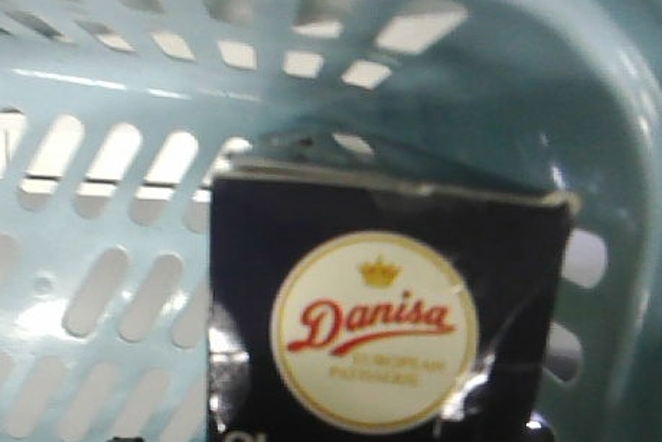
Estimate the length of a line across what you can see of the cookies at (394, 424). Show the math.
True size ≈ 3.9 cm
Opposite edges: (210, 419), (523, 429)
Size in the image = √((523 − 210)² + (429 − 419)²) = 313 px
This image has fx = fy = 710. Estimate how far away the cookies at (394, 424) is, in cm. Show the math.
Distance from the camera = focal length × true size ÷ size in the image = 710 × 3.9 ÷ 313 = 8.8 cm
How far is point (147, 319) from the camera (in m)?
0.233
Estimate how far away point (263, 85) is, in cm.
20.5
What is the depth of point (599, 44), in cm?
10.0
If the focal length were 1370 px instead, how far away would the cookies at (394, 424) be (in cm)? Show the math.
Distance from the camera = focal length × true size ÷ size in the image = 1370 × 3.9 ÷ 313 = 17.1 cm
